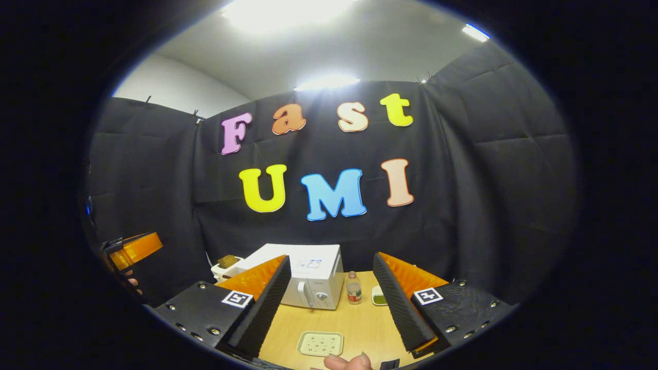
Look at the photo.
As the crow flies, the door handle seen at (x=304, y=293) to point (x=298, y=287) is 40 mm.
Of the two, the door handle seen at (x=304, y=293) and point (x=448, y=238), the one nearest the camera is the door handle seen at (x=304, y=293).
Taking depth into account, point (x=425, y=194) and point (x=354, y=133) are 597 mm apart.
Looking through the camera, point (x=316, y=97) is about 994 mm away.
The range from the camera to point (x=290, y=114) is 1004 mm.
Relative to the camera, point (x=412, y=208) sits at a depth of 860 mm.
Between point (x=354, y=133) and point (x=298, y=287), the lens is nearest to point (x=298, y=287).
